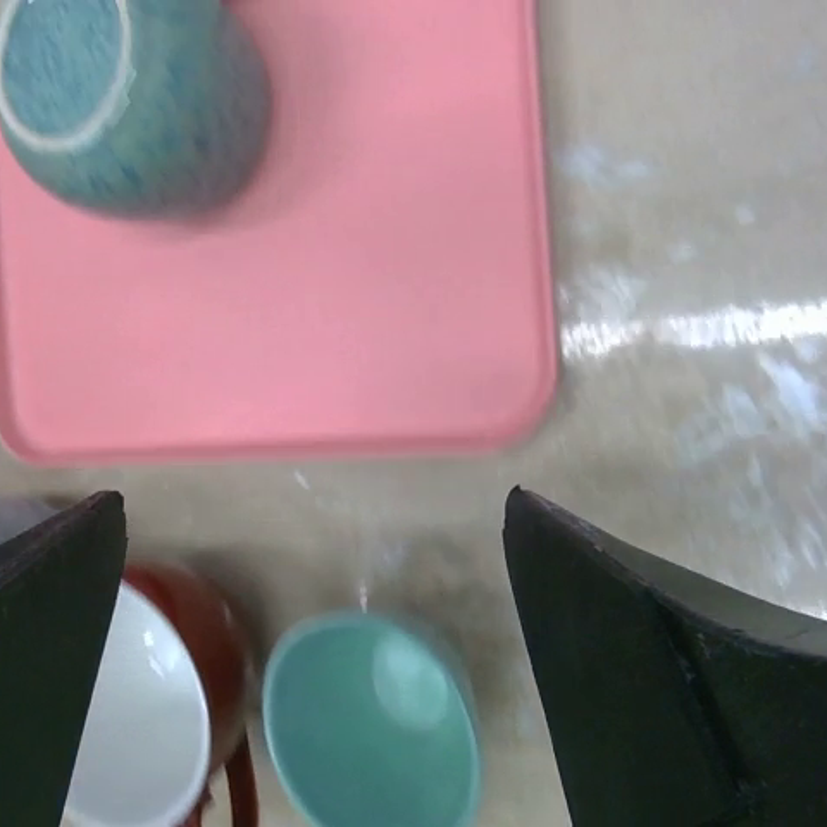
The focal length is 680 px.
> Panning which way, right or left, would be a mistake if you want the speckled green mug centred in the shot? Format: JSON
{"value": "right"}
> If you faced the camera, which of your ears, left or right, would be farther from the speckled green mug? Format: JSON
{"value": "left"}
